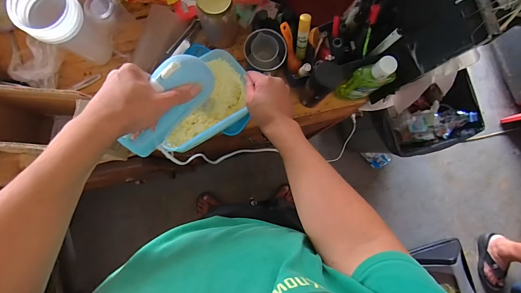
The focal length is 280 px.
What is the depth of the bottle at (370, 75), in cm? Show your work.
Edge pixels: (336, 97), (397, 62)
Physical size ≈ 13.4 cm
Apparent size = sqrt((397 - 336)^2 + (97 - 62)^2) = 70 px
Distance = focal length * physical size / apparent size = 280 * 13.4 / 70 = 53.6 cm
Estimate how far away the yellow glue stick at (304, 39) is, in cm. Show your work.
Edge pixels: (306, 13), (300, 60)
Physical size ≈ 9.3 cm
Apparent size = sqrt((306 - 300)^2 + (60 - 13)^2) = 47 px
Distance = focal length * physical size / apparent size = 280 * 9.3 / 47 = 55.4 cm
